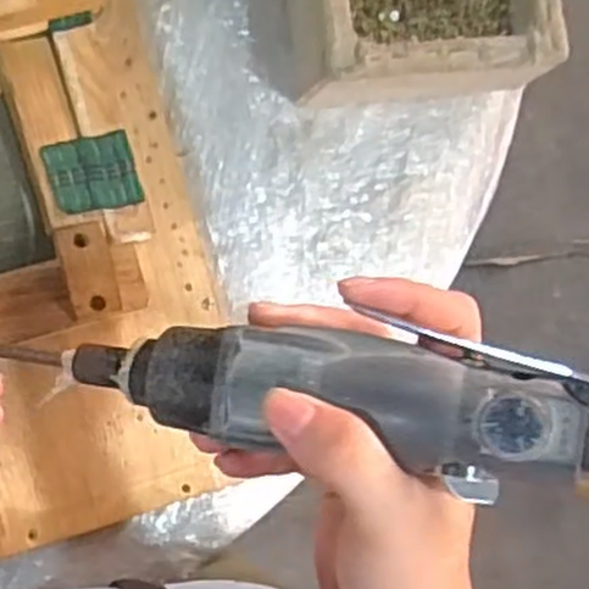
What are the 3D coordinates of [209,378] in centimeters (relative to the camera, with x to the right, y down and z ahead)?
(-3.3, 3.2, 33.6)

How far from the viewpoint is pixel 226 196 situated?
64.2 centimetres

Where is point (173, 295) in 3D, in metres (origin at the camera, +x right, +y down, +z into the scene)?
(-0.084, 0.001, 0.617)

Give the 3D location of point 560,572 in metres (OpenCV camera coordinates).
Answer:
(0.442, 0.469, 1.548)

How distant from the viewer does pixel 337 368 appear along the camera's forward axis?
327 mm

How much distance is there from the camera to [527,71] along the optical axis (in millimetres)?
638

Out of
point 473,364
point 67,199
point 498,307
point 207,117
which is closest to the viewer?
point 473,364

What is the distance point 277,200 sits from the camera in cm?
65.2

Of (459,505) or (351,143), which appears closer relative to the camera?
(459,505)

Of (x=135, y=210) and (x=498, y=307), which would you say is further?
(x=498, y=307)

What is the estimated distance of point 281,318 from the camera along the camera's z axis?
362 mm

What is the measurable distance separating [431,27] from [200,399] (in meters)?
0.422

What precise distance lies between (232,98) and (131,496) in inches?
11.49

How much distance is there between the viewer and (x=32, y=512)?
57.8cm

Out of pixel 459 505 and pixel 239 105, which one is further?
pixel 239 105

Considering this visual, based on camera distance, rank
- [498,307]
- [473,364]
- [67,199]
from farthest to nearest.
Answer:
[498,307] → [67,199] → [473,364]

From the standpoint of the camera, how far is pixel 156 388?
1.131ft

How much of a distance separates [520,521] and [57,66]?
3.985 ft

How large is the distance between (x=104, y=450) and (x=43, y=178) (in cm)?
18.8

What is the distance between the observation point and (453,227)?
0.698m

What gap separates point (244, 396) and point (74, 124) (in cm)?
29.5

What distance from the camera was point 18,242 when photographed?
0.544 metres

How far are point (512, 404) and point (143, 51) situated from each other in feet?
1.394
